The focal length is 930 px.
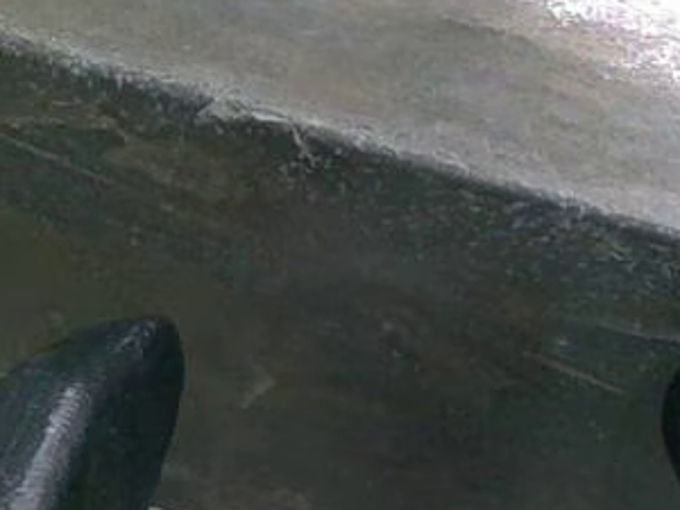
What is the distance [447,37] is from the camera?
133 mm

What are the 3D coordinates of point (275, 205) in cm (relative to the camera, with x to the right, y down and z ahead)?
(-0.8, -0.6, 11.0)

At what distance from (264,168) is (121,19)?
2.8 cm

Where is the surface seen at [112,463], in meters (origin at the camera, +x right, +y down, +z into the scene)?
(-0.020, 0.018, 0.079)

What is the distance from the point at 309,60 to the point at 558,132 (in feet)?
0.107

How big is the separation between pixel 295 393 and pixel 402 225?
0.108ft

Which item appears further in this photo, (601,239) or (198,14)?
(198,14)

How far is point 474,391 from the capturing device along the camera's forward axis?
119 mm

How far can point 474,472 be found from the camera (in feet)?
0.420

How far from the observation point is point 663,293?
0.105m

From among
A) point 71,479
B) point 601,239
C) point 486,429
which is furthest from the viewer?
point 486,429

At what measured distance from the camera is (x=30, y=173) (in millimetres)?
117

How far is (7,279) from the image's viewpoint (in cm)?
12.8

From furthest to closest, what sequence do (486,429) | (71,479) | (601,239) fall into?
(486,429)
(601,239)
(71,479)

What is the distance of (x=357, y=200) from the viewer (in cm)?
10.7

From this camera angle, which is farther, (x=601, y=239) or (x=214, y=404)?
(x=214, y=404)

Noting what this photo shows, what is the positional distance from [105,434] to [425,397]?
0.179 feet

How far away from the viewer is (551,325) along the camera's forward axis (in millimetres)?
111

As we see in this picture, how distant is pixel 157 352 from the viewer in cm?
10.2

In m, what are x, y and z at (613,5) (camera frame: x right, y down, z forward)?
(0.049, -0.045, 0.165)

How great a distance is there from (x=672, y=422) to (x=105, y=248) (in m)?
0.074

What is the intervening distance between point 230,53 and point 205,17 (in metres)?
0.011

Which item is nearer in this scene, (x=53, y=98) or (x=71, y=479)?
(x=71, y=479)
